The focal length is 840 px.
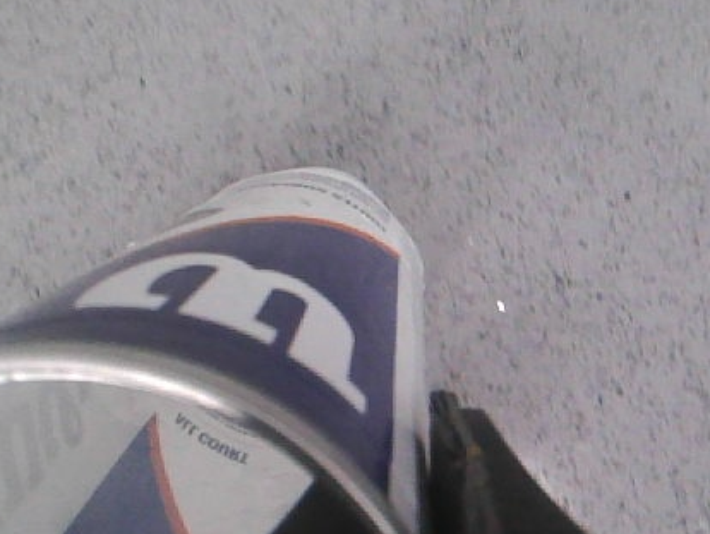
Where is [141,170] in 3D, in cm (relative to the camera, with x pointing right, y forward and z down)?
(-7.6, 30.7, -3.4)

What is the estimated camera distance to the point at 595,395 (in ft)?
0.955

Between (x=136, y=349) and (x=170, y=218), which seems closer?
(x=136, y=349)

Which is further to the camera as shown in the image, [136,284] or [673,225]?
[673,225]

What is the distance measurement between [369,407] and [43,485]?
2.73 inches

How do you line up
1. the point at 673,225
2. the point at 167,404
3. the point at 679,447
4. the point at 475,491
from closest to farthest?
1. the point at 475,491
2. the point at 167,404
3. the point at 679,447
4. the point at 673,225

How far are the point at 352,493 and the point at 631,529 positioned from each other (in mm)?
222

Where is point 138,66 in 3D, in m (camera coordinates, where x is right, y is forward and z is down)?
(-0.079, 0.317, -0.074)

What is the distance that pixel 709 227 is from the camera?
0.309 metres

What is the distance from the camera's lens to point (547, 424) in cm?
28.8

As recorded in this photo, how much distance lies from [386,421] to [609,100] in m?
0.246

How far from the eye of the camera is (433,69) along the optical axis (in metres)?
0.321

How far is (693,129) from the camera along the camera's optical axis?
0.319 meters

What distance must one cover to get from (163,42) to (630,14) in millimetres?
181

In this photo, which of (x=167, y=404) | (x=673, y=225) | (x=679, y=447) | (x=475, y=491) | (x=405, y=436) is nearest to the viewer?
(x=475, y=491)

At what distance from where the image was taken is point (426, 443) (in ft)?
0.400

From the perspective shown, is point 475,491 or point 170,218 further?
point 170,218

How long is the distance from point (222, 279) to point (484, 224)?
199 millimetres

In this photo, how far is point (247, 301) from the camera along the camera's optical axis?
0.114 m

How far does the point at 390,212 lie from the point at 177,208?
75 millimetres

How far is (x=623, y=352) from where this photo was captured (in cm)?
29.6

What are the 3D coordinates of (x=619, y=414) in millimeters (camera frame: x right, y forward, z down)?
(93, 290, 52)

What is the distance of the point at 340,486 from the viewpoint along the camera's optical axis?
0.090 m
